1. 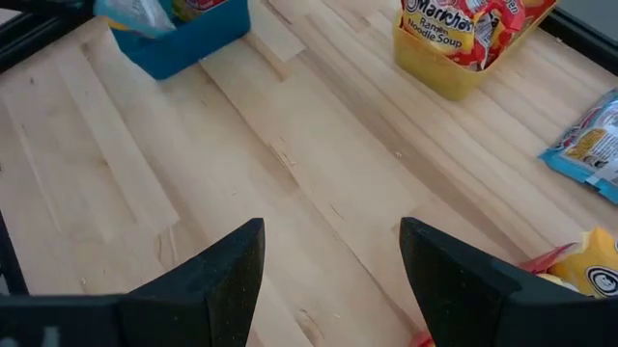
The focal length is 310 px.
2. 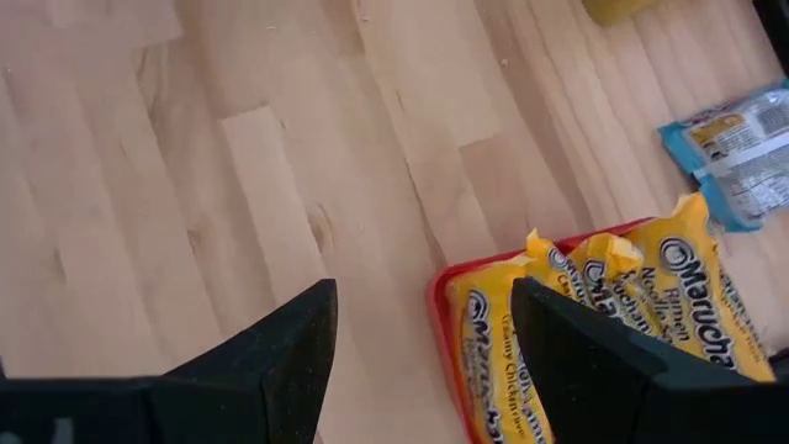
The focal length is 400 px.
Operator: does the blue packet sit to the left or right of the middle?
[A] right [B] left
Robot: [A]
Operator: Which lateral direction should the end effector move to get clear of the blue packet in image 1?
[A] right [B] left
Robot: [B]
